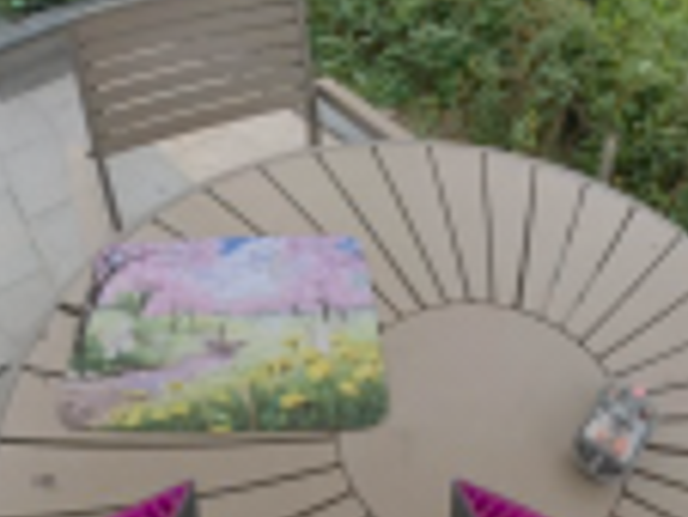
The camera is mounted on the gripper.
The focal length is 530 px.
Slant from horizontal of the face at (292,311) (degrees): 1°
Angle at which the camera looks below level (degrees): 43°
